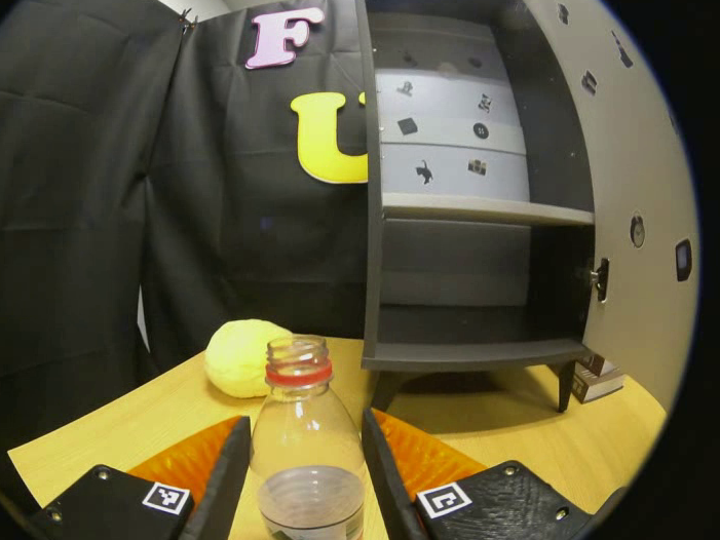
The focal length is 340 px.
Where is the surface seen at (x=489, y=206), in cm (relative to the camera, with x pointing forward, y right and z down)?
(34.7, 15.0, -7.9)

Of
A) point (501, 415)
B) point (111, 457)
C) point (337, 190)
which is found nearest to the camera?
point (111, 457)

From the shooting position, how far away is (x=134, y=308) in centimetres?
87.2

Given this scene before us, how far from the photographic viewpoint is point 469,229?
0.645m

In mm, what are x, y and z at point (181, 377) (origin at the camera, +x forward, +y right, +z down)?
(534, -337, 243)

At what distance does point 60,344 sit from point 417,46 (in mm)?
1300

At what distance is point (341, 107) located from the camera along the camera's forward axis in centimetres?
82.1

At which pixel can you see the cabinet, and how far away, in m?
(474, 355), 0.369 m

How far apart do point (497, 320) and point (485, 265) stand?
164 millimetres

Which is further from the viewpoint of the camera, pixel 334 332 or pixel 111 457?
pixel 334 332

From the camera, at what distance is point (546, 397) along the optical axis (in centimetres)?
46.7

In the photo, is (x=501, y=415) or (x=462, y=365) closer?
(x=462, y=365)

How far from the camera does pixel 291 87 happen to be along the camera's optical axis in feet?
2.771

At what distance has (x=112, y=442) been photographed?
10.59 inches

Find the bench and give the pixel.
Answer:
(124,422)

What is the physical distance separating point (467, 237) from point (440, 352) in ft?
1.129

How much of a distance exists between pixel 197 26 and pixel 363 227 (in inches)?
51.29

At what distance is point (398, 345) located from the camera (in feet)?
1.359

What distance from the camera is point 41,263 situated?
0.565 metres
